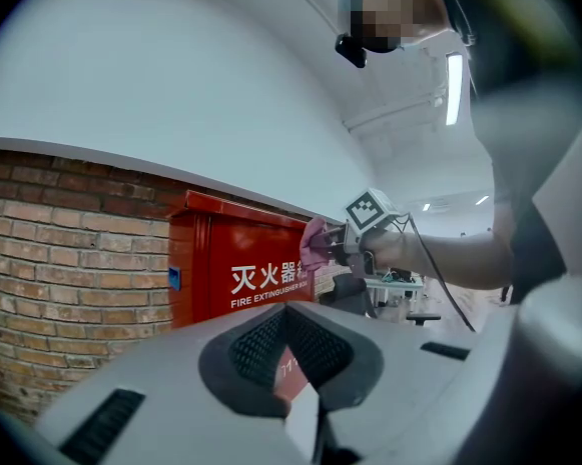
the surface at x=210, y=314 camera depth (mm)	186
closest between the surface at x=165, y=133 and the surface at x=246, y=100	surface at x=165, y=133
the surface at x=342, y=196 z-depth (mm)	1290
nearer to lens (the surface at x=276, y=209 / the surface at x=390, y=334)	surface at x=390, y=334
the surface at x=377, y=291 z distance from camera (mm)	2972
